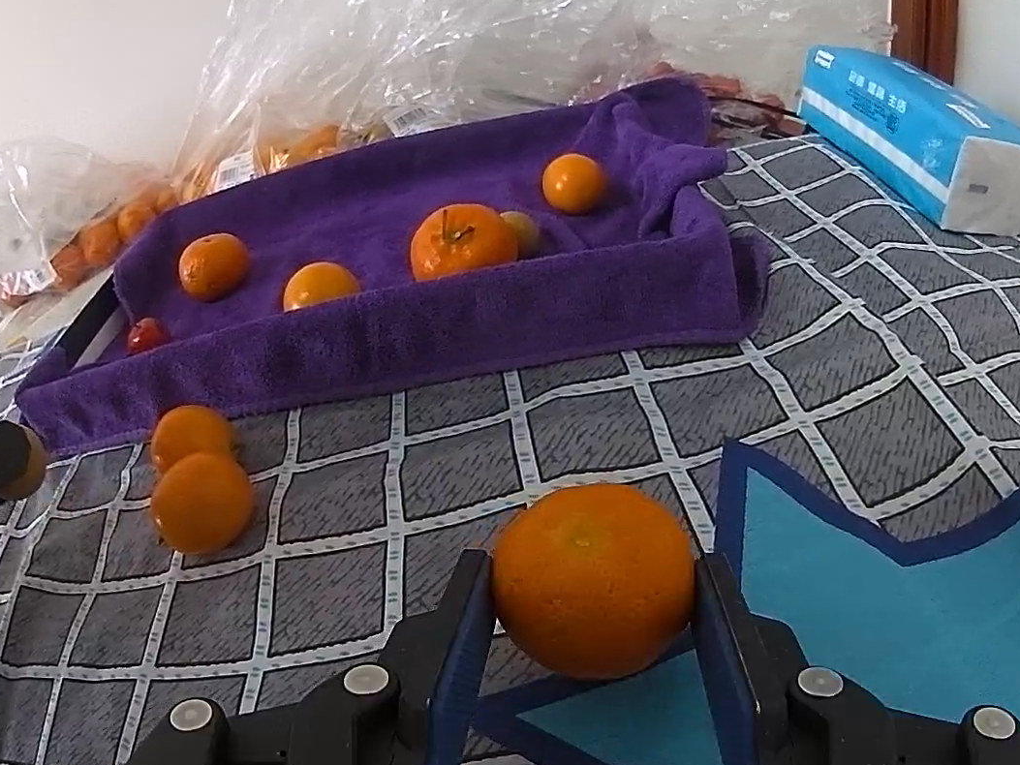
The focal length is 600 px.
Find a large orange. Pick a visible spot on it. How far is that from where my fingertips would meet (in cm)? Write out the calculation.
Where the fingertips would meet: at (598, 580), depth ≈ 12.9 cm
Large orange: at (595, 578), depth ≈ 10.0 cm
Forward = object depth - fingertip depth = 10.0 - 12.9 = -2.9 cm
Right of the fingertips ≈ -0.1 cm
Down from the fingertips ≈ -0.9 cm
Straight-line distance = √(forward² + right² + down²) = √((-2.9)² + (-0.1)² + (-0.9)²) = 3.0 cm
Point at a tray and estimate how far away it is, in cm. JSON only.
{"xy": [428, 339], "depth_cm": 19.9}
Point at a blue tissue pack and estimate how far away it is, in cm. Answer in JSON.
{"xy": [922, 140], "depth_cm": 24.2}
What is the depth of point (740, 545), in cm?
14.8
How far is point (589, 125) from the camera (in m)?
0.330
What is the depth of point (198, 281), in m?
0.260
